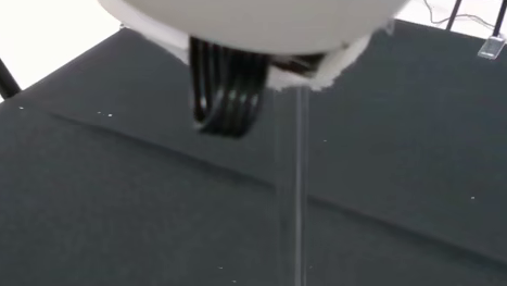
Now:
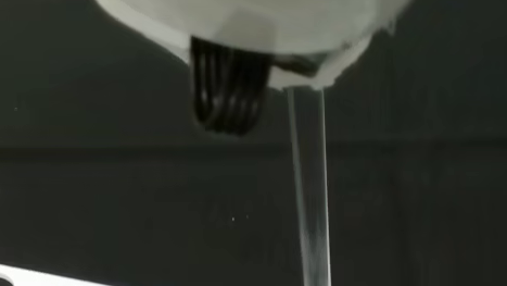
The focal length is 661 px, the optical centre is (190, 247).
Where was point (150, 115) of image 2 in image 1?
out of view
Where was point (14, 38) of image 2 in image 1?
[457, 112]
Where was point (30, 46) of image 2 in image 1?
[478, 128]
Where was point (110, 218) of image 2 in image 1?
out of view
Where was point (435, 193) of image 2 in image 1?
out of view
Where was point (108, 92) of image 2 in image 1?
out of view
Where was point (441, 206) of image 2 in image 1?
out of view
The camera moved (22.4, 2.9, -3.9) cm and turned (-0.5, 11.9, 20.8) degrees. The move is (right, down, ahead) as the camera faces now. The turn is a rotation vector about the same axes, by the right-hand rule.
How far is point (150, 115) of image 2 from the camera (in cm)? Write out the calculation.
Same point in image 1: out of view, so can't triangulate
Estimated depth ~ 52.3 cm
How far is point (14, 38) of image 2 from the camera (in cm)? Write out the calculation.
Same point in image 1: (457, 112)
Lens distortion: small
Corrected for the turn = (457, 112) rotated by (0.5, -11.9, -20.8) degrees = (249, 55)
Disparity in x = 249 - 14 = 235 px
Pixels from centre = 249 - 190 = 59 px
Depth = (focal length * move right - pixels from centre * move ahead) / disparity = (661 * 22.4 - 59 * (-3.9)) / 235 = (14806.4 - (-230.1)) / 235 = 15036.5 / 235 = 64.0 cm
